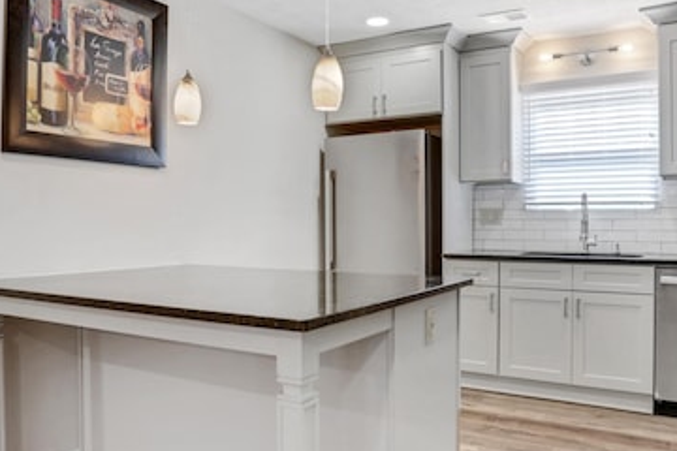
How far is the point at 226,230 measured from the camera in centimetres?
363

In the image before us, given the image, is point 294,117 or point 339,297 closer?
point 339,297

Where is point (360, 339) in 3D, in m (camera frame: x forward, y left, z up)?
(1.76, -0.06, -0.33)

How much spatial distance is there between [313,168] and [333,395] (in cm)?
259

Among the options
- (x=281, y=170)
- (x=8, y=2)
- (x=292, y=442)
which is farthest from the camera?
(x=281, y=170)

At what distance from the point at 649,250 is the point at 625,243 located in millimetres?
159

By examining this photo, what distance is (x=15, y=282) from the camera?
2342 mm

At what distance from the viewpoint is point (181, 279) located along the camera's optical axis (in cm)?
244

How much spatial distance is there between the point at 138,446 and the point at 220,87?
203 centimetres

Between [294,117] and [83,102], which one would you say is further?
[294,117]

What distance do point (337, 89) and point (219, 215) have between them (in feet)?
4.36

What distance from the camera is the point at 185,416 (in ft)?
7.95

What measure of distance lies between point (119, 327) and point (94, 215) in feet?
3.73

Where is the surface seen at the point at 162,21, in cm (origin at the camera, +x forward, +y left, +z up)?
(316, 91, 106)

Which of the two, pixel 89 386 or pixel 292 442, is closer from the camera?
pixel 292 442

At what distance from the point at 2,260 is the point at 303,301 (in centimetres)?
147

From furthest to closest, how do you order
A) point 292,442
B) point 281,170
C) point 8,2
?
point 281,170 > point 8,2 > point 292,442

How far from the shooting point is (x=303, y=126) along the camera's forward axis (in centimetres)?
434

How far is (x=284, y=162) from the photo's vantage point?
13.6ft

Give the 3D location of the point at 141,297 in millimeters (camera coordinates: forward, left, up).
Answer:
(1861, 600, -222)

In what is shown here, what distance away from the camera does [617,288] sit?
3.59 m

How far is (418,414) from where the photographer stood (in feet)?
6.93

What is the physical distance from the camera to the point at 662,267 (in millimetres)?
3469
